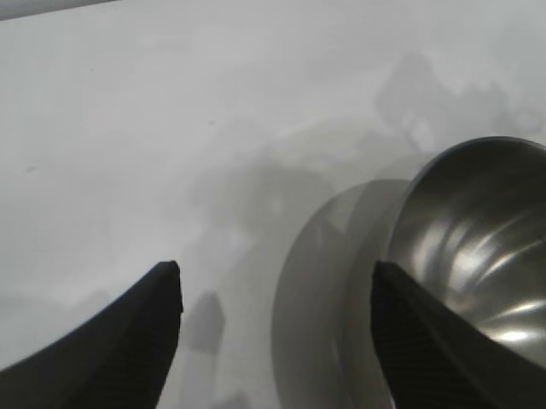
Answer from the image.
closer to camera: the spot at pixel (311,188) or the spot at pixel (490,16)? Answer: spot at pixel (311,188)
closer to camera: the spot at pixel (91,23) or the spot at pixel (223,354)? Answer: spot at pixel (223,354)
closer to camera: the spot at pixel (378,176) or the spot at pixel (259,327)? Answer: spot at pixel (259,327)
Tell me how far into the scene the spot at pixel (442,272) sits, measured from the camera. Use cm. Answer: 29.7
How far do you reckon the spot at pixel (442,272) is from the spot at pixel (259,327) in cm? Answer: 13.0
